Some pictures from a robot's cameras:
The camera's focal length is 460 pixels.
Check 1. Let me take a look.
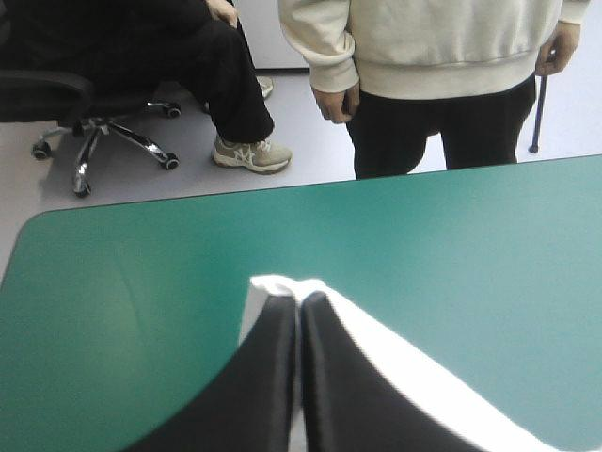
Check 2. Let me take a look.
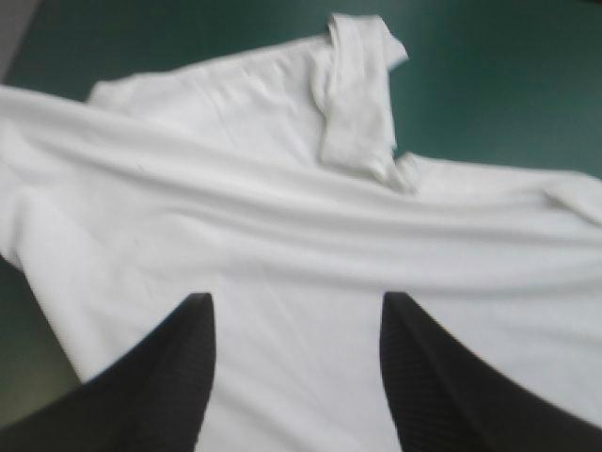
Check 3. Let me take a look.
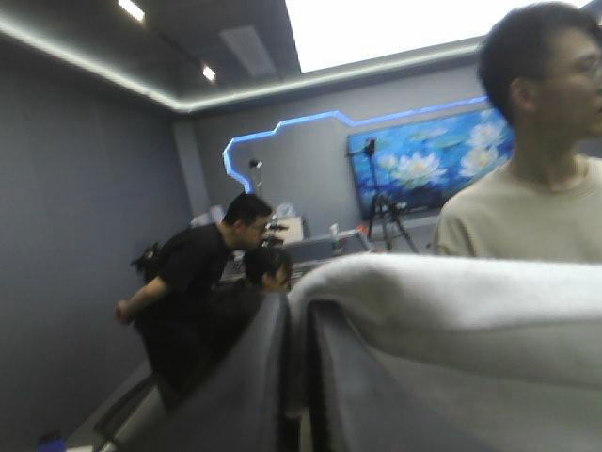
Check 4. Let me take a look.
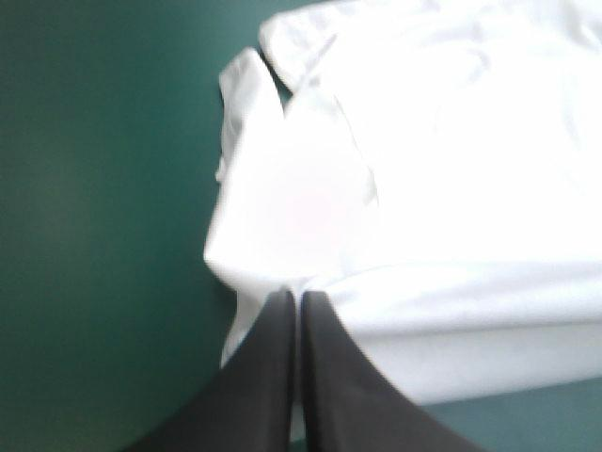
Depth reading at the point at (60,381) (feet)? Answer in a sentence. It's roughly 0.7 feet from the lens.
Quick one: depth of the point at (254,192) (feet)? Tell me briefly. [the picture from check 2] Approximately 1.3 feet.
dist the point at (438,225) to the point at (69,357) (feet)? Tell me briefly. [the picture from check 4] Just about 0.6 feet.
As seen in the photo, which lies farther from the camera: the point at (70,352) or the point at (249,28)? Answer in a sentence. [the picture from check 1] I think the point at (249,28).
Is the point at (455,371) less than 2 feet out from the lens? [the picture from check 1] Yes
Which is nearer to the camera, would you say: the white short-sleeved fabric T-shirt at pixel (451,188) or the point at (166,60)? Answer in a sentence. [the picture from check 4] The closer one is the white short-sleeved fabric T-shirt at pixel (451,188).
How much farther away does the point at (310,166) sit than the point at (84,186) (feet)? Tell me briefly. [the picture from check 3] Roughly 5.7 feet farther from the camera.
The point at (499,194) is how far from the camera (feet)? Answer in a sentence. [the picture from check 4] Its depth is about 0.8 feet.
